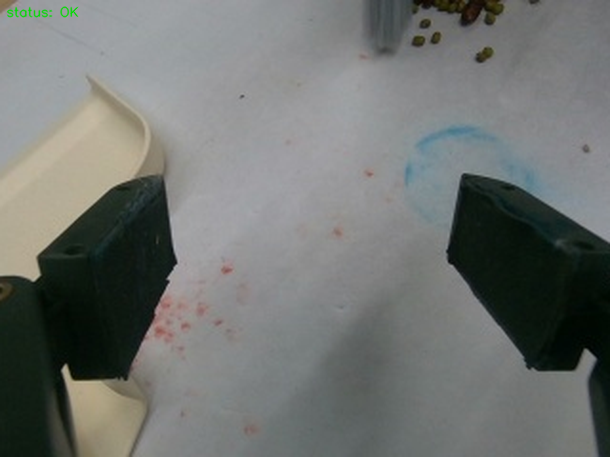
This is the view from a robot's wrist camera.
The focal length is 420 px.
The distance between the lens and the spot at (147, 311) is 95 millimetres.
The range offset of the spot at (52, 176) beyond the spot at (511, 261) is 125 millimetres.
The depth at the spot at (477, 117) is 173 millimetres.
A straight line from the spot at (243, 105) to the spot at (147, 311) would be 140 millimetres long.
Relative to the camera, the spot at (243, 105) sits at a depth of 208 millimetres.
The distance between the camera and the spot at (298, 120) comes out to 194 millimetres.
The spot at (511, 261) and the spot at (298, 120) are 129 millimetres apart.
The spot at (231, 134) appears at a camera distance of 200 millimetres.
